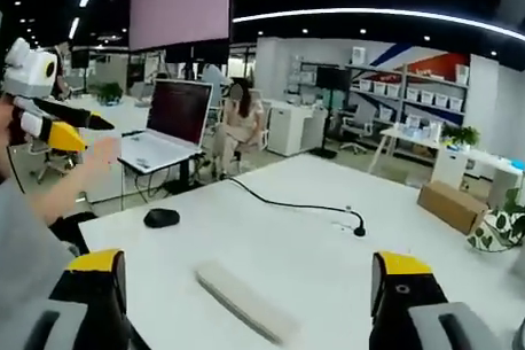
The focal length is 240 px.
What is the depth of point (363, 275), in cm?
45.1
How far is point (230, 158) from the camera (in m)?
2.847
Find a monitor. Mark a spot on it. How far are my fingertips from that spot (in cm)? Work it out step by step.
Where the fingertips would meet: at (264, 245), depth: about 12.8 cm
Monitor: at (179, 108), depth: about 92.6 cm
Ahead = object depth - fingertip depth = 92.6 - 12.8 = 79.8 cm
Right of the fingertips: about -26.6 cm
Down from the fingertips: about -20.5 cm
Straight-line distance = sqrt(ahead^2 + right^2 + down^2) = sqrt(79.8^2 + (-26.6)^2 + (-20.5)^2) = 86.6 cm
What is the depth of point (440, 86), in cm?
401.9
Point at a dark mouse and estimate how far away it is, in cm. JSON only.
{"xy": [158, 217], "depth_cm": 59.2}
